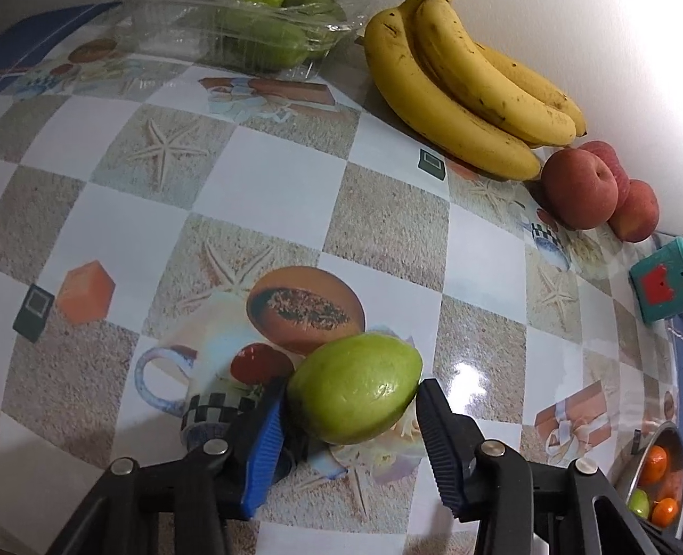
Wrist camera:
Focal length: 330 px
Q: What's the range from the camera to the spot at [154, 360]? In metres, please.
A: 0.116m.
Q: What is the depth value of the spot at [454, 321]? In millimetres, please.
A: 166mm.
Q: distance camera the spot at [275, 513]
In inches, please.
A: 4.2in.
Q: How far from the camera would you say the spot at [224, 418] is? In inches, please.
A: 4.6in.
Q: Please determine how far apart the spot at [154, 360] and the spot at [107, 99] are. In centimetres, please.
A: 17.6cm.
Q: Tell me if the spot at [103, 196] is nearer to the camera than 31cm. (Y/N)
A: Y.
